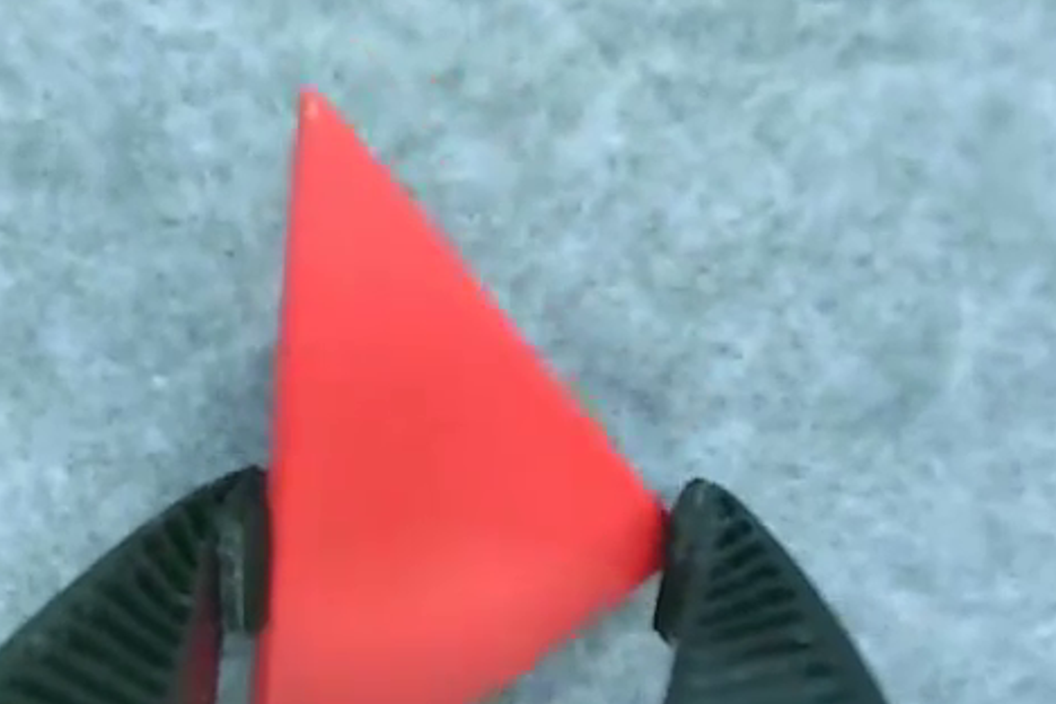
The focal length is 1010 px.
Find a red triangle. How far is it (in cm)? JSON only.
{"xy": [461, 517], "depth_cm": 11.0}
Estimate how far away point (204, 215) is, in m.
0.113
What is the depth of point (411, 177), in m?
0.112
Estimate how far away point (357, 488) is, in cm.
10.7
